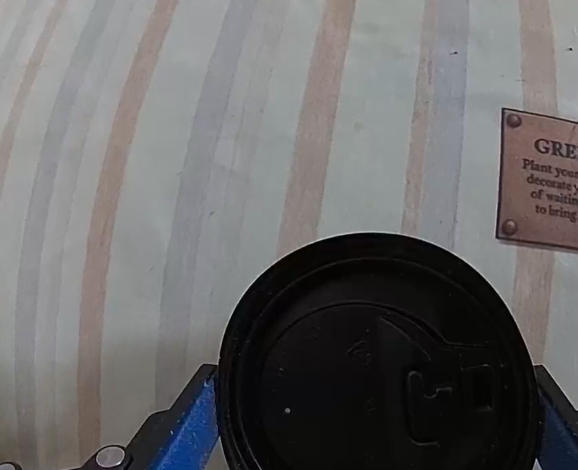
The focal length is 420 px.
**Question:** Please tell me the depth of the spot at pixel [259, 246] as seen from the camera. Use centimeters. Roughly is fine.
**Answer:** 15

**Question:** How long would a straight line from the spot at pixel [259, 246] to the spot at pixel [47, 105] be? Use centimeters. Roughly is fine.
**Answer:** 15

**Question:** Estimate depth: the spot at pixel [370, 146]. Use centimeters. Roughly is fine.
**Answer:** 15

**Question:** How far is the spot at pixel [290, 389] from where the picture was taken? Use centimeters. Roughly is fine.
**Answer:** 11

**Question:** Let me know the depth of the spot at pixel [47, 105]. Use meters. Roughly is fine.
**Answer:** 0.19

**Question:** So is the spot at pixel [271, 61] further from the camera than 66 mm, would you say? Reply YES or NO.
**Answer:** YES.

